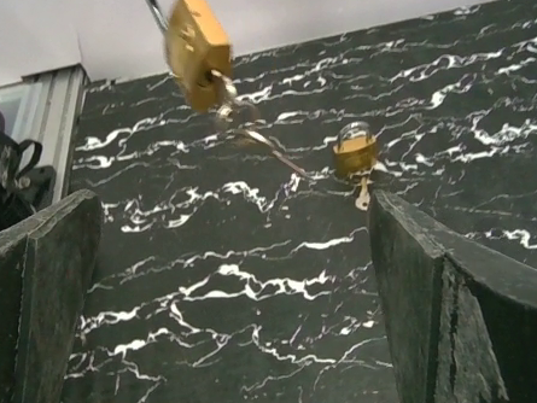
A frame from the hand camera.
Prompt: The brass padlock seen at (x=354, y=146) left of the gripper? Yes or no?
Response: no

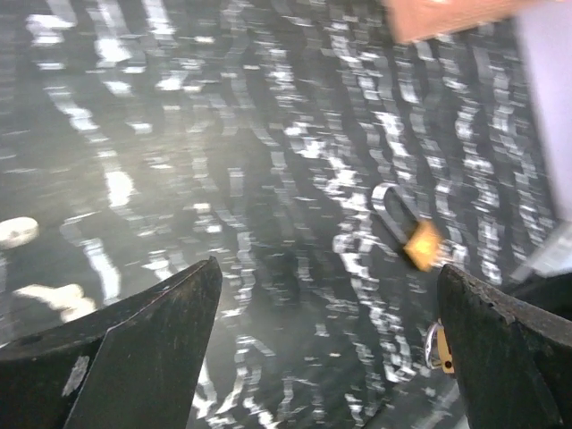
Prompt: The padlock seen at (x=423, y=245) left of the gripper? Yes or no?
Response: no

